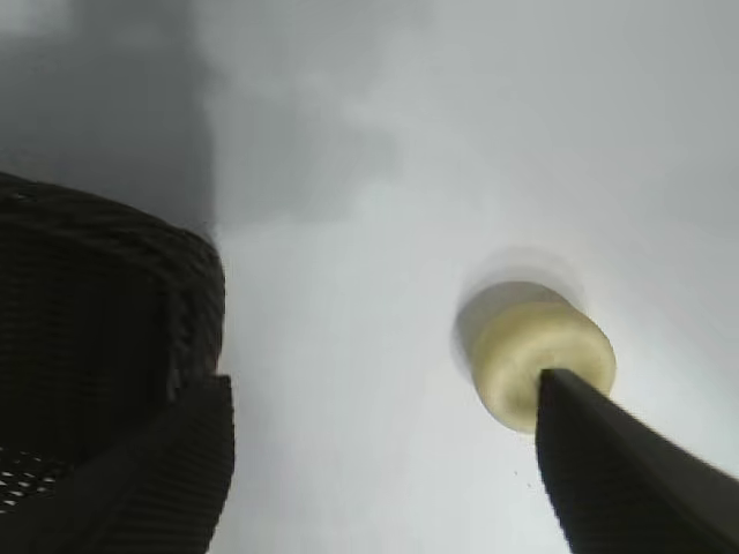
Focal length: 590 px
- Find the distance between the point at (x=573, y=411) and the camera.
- ~4 inches
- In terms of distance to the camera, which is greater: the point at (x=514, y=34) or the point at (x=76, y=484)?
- The point at (x=514, y=34)
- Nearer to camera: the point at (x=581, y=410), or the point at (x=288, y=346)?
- The point at (x=581, y=410)
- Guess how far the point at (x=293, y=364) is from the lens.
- ~10 inches
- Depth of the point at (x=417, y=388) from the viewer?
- ~10 inches
